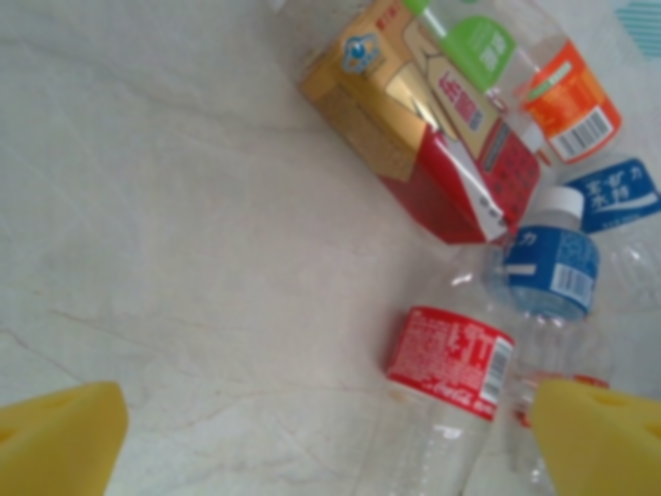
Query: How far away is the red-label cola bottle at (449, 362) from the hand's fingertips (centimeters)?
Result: approximately 13.6 cm
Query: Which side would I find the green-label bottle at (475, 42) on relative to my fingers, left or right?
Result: right
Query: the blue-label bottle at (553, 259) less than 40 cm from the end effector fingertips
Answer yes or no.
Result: yes
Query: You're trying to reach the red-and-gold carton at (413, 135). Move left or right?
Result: right
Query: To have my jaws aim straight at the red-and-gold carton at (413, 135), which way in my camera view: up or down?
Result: up
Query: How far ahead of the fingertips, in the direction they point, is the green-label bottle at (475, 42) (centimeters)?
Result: approximately 18.3 cm
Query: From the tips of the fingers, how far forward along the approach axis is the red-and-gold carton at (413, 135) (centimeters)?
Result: approximately 13.5 cm
